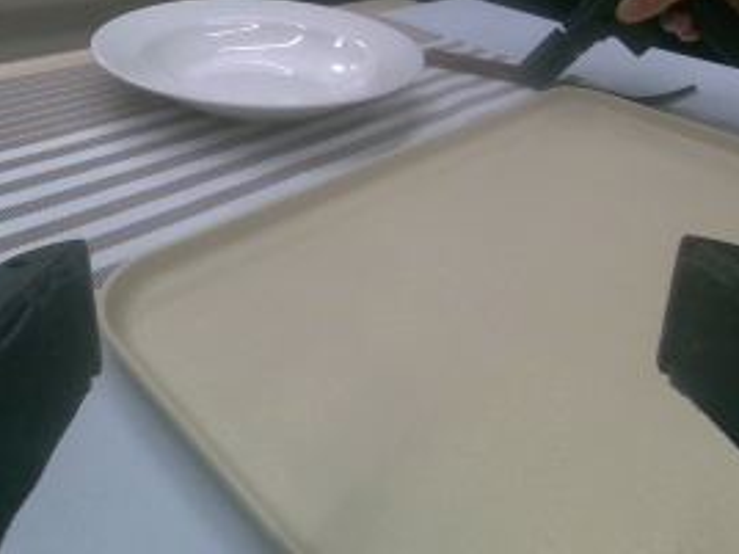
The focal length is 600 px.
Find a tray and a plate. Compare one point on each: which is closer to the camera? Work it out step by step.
Tray: pixel (505, 307), depth ≈ 24.0 cm
Plate: pixel (257, 50), depth ≈ 45.0 cm
Depths: 24.0 < 45.0
Closer to the camera: tray
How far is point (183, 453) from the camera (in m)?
0.179
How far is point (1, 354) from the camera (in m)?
0.066
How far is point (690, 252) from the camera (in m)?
0.084
